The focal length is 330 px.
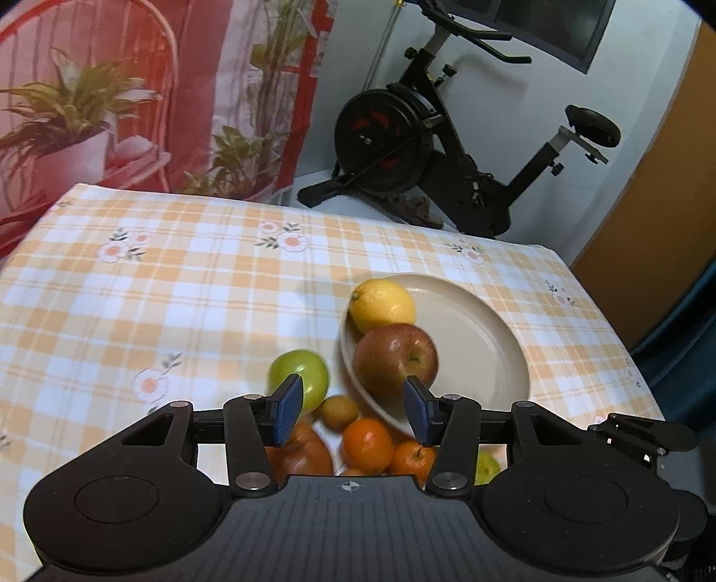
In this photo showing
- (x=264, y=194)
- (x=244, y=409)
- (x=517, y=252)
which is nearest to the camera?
(x=244, y=409)

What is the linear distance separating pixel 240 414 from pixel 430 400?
66 mm

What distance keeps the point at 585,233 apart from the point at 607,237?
22.94 inches

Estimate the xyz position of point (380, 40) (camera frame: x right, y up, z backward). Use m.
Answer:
(0.142, 1.237, -1.210)

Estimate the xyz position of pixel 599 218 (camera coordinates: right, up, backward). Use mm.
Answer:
(1029, 349, -1065)

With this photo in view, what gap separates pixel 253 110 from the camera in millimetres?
681

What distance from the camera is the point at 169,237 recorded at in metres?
0.338

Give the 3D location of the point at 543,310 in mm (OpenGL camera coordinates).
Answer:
(284, -11, -433)

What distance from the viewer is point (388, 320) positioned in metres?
0.272

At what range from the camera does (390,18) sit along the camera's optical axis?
1142 mm

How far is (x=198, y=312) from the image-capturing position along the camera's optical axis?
0.925 ft

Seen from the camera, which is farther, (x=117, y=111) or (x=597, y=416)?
(x=117, y=111)

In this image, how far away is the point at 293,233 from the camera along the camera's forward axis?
15.77 inches

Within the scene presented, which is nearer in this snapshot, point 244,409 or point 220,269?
point 244,409

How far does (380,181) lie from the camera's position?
136.9 centimetres

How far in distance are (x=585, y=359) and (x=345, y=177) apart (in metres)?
1.293

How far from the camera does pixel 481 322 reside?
14.00 inches

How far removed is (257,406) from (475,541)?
0.276 ft

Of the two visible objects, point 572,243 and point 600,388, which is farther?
point 572,243

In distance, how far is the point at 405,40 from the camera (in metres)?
1.202

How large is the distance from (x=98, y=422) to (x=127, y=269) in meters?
0.167

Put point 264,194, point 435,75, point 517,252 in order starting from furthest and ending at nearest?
point 435,75 → point 264,194 → point 517,252

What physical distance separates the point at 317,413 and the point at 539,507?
0.219 metres
